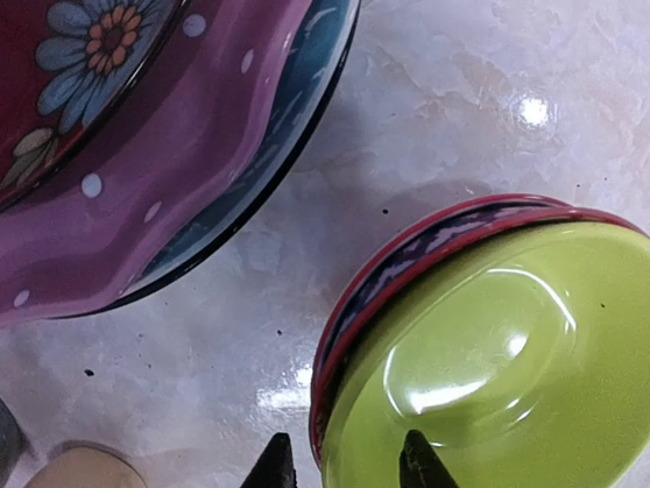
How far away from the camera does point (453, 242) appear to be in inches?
3.16

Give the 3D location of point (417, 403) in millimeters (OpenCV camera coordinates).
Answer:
(35, 62, 149)

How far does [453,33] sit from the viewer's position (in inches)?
5.65

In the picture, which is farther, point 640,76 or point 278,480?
point 640,76

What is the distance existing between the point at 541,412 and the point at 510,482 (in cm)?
3.1

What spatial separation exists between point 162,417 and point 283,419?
0.196ft

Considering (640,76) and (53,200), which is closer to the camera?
(53,200)

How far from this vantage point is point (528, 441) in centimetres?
13.5

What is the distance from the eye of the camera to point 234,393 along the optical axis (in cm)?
17.7

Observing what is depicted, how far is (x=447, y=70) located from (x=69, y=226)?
0.143 meters

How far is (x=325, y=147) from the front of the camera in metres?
0.152

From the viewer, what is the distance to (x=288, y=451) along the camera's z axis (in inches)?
3.48

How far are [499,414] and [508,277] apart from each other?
0.057 meters

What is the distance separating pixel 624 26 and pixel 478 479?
0.218 meters

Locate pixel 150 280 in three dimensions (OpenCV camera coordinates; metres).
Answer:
(-0.050, 0.010, 0.110)

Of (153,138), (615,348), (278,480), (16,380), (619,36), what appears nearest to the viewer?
(278,480)

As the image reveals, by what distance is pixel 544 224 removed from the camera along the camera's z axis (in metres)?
0.078

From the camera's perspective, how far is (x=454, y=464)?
0.138 m

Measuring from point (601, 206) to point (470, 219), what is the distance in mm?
133

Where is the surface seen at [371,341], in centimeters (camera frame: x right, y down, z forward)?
(0.9, 2.0, 8.1)

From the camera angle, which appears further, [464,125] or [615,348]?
[464,125]

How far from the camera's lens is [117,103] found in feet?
0.290

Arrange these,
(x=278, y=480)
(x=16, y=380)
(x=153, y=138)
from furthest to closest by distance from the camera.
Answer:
(x=16, y=380), (x=153, y=138), (x=278, y=480)
